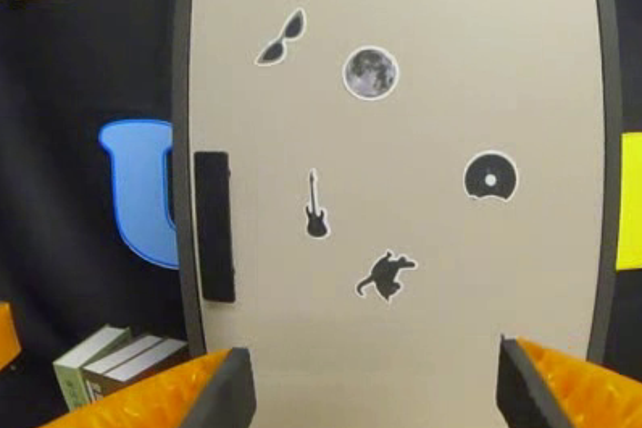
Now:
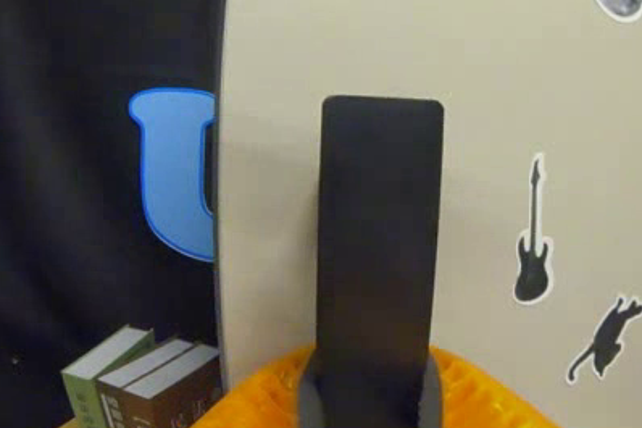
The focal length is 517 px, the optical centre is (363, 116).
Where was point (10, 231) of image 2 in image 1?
[2, 244]
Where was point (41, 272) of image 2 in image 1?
[31, 278]
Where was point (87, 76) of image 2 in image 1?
[61, 109]
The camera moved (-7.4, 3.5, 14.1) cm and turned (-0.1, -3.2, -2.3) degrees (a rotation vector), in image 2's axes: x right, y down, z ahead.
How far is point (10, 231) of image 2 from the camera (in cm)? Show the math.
In image 1: (2, 244)
Lens distortion: too large to triangulate
Depth ≈ 75.1 cm
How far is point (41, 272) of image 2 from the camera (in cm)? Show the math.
In image 1: (31, 278)
Lens distortion: too large to triangulate
Depth ≈ 75.3 cm
